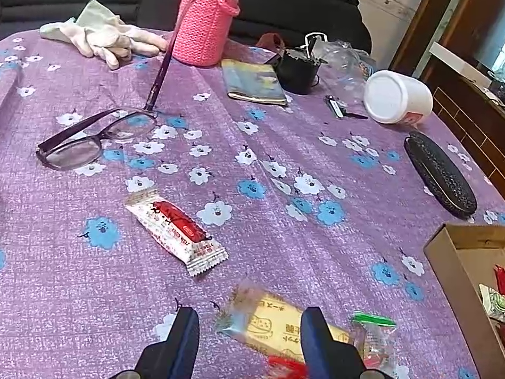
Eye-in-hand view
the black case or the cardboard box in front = The cardboard box.
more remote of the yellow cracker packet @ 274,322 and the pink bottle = The pink bottle.
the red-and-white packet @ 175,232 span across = 2.7 cm.
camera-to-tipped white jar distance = 42.9 cm.
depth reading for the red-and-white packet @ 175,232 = 20.8 cm.
